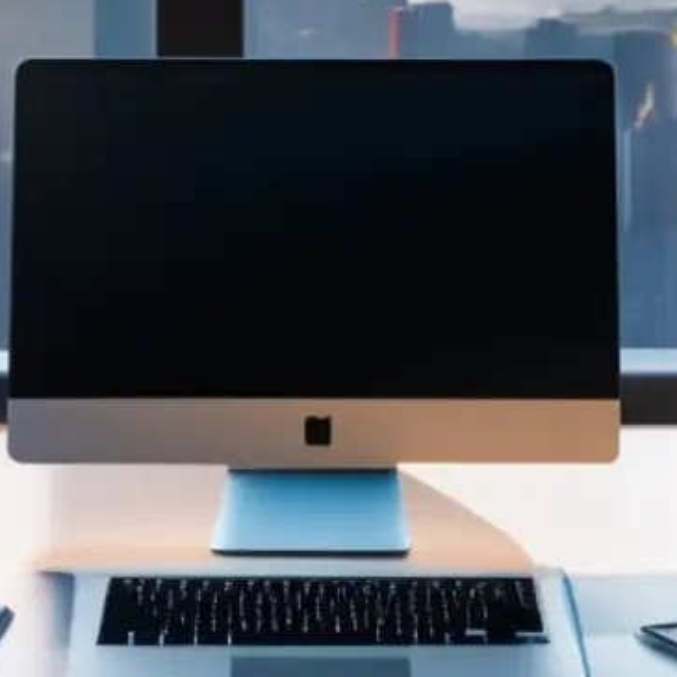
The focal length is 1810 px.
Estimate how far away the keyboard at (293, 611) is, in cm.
132.8
